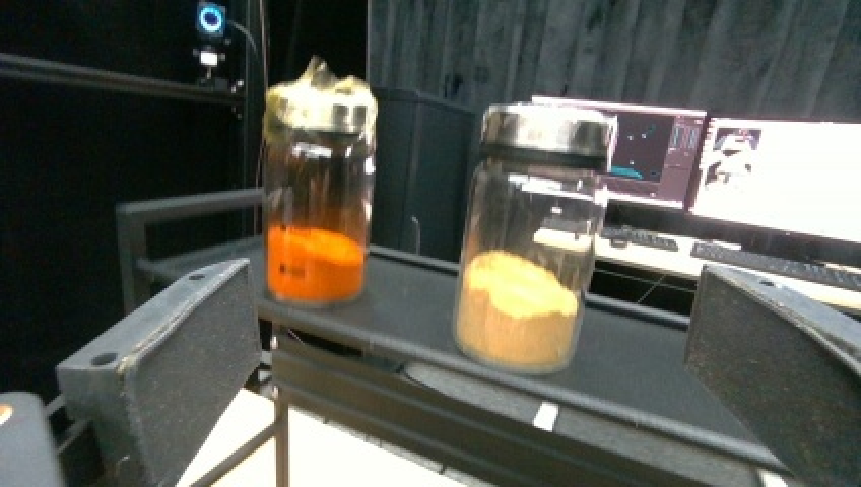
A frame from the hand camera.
<question>Would a 1 inch slot accommodate the tan-filled jar at (528,244) widthwise? Yes or no?</question>
<answer>No.</answer>
<question>What's the physical length of the tan-filled jar at (528,244)? Answer in a sentence.</question>
<answer>That's around 4.0 inches.</answer>
